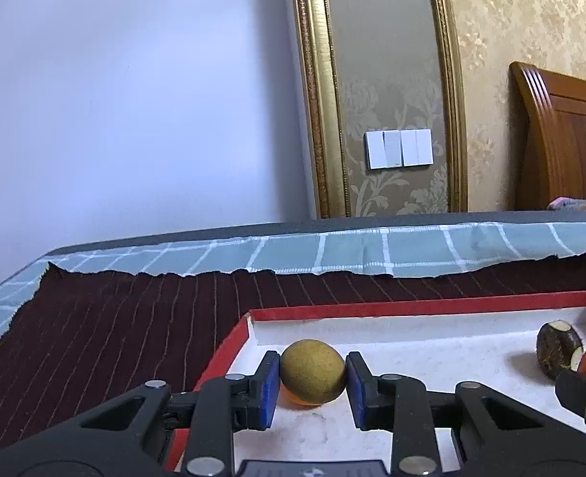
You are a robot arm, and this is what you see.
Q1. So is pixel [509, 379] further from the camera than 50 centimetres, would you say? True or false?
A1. false

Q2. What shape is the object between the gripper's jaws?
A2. It is round, like a ball.

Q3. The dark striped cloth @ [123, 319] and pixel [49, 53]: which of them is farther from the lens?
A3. pixel [49, 53]

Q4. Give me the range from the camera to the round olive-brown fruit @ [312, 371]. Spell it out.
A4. thirteen centimetres

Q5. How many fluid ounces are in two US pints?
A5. There are 32 US fluid ounces in two US pints.

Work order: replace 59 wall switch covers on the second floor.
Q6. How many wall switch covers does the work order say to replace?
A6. 59 wall switch covers

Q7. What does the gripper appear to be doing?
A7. It seems to be picking up or placing a small roundish item.

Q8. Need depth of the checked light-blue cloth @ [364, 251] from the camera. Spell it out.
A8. forty-seven centimetres

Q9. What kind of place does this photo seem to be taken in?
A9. It looks like a room in a home, with patterned wallpaper and gold trim on the wall.

